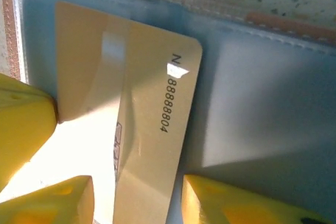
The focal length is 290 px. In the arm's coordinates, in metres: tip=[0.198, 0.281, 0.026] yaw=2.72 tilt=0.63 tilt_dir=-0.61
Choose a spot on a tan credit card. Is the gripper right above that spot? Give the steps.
Tan credit card: pixel (154, 88)
Going straight down, the gripper lands at: (153, 173)
Error right in the image ~ 0.001 m
Error up in the image ~ 0.032 m
Image right, in the arm's axes = (cos(yaw), sin(yaw)) = (cos(2.72), sin(2.72)) = (-0.912, 0.409)
Image up, in the arm's axes = (-sin(yaw), cos(yaw)) = (-0.409, -0.912)
Move = error right * image right + error up * image up = 0.001 * (-0.912, 0.409) + 0.032 * (-0.409, -0.912) = (-0.014, -0.029) m
Goal = tip + move = (0.198, 0.281) + (-0.014, -0.029) = (0.184, 0.252) m
Length of the move = sqrt((-0.014)**2 + (-0.029)**2) = 0.032 m
Lined up (within 0.02 m)? 0.032 >= 0.02, so no
